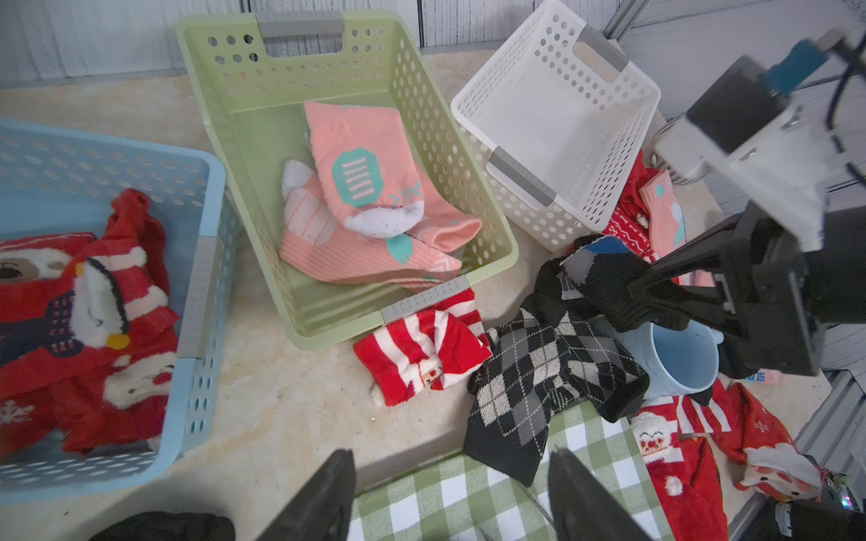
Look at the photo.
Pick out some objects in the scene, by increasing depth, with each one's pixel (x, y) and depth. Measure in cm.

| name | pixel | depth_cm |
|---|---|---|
| red christmas sock | [124, 401] | 21.8 |
| red christmas sock | [131, 219] | 23.9 |
| green checkered cloth | [458, 497] | 27.6 |
| pink sock | [443, 227] | 28.1 |
| pink sock | [371, 184] | 28.1 |
| red christmas sock | [415, 352] | 29.3 |
| pink sock | [313, 242] | 29.3 |
| green plastic basket | [250, 100] | 32.0 |
| red christmas sock | [683, 474] | 34.1 |
| light blue mug | [676, 363] | 34.5 |
| white plastic basket | [559, 119] | 47.8 |

